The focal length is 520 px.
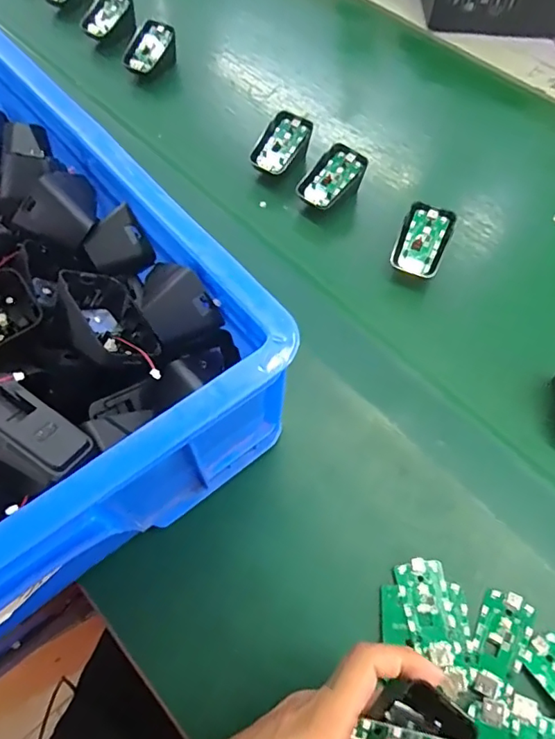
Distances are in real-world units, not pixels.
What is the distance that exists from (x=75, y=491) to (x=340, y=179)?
15.73 inches

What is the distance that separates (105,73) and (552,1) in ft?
1.847

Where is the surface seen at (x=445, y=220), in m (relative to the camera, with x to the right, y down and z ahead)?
(0.155, -0.137, 0.480)

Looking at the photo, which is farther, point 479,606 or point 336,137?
point 336,137

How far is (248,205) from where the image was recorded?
53.0 centimetres

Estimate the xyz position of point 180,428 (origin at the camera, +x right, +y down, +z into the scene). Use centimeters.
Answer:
(-4.9, 3.0, 26.2)

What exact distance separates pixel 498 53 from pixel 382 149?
0.757 feet

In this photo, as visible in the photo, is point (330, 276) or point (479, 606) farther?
point (330, 276)

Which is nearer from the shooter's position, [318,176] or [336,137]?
[318,176]

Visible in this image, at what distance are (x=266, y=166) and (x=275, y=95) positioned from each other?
0.487 ft

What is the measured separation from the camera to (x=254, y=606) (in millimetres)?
366

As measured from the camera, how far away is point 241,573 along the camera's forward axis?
14.68 inches

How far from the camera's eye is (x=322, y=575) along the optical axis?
371mm

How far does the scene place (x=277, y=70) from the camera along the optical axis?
65.2 centimetres

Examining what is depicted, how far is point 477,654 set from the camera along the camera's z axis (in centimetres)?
33.7

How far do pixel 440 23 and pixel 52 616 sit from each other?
0.895 metres

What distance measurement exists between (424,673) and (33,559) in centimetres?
20.3

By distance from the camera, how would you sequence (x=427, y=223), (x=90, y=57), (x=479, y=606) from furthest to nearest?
(x=90, y=57), (x=427, y=223), (x=479, y=606)

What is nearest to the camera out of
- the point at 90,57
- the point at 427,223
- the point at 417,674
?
the point at 417,674

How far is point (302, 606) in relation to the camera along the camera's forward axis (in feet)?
1.197

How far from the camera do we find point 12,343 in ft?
0.973

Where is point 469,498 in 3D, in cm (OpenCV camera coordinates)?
(14.3, 9.6, 38.6)

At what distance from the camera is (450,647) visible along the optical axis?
33.2cm
